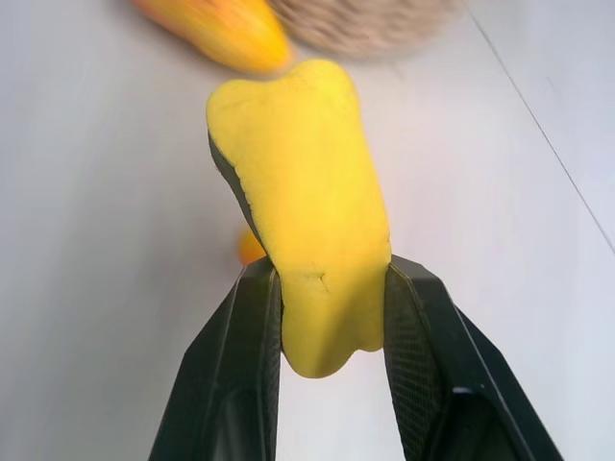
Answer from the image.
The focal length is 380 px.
Along the camera's viewing axis, the flat yellow block @ (303, 202) is 8.3 centimetres out.
In this image, the depth of the spot at pixel (514, 109) is roughly 31.1 centimetres.
The camera's distance to the spot at pixel (311, 29) comes out to 24.6 centimetres.
The flat yellow block @ (303, 202) lies at a distance from the spot at pixel (311, 29) of about 20.5 centimetres.
